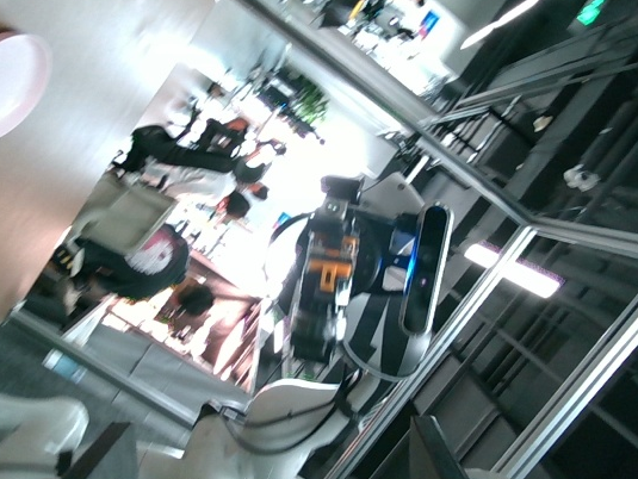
- Please determine how far apart the surface at 376,329 and the surface at 73,134 are. Measure in centimeters. Round it. Leave out the unit.
= 91
- Please determine how far apart the surface at 613,353 and the surface at 1,190 are. Measure in centimeters. Round it. Leave out the unit.
= 124
- Please determine how far apart the surface at 471,180 and the surface at 5,372 are. Measure in centimeters. Round it. Leave out the unit.
= 154
- Is the surface at 471,180 nearer the camera than the surface at 73,134, or is it the reverse?
= surface at 73,134
- Looking at this photo, what's the depth of the surface at 47,89 (centimeters)? Round it. Leave out the unit.
= 83
- The surface at 5,372 or the surface at 1,190: which one is farther away from the camera?
= surface at 5,372
- Figure out whether the surface at 613,353 or the surface at 376,329 is nearer the camera.
= surface at 376,329
